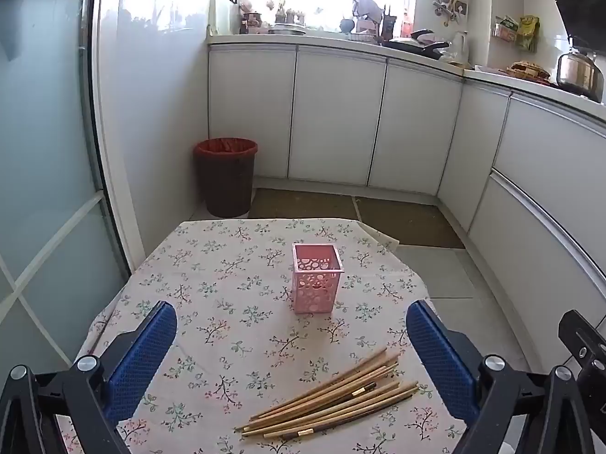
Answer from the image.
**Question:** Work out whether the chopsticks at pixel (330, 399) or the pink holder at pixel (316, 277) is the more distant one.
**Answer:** The pink holder

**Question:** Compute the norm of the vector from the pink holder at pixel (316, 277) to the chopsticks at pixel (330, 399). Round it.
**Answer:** 19 centimeters

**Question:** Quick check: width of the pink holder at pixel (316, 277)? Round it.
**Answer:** 8 centimeters

